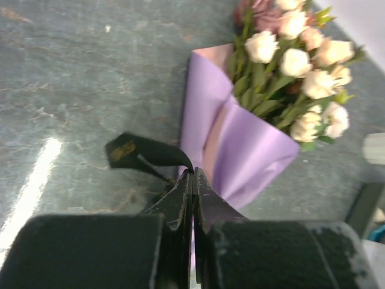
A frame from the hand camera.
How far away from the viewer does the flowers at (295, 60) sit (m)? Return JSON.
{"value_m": 0.343}
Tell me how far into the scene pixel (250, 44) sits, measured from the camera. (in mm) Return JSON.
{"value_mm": 337}
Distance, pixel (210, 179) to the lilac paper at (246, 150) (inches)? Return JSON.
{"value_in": 2.4}
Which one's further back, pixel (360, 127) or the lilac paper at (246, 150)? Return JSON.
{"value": "pixel (360, 127)"}
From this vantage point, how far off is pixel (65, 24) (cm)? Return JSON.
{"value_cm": 31.6}
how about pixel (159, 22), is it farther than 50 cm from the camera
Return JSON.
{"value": false}
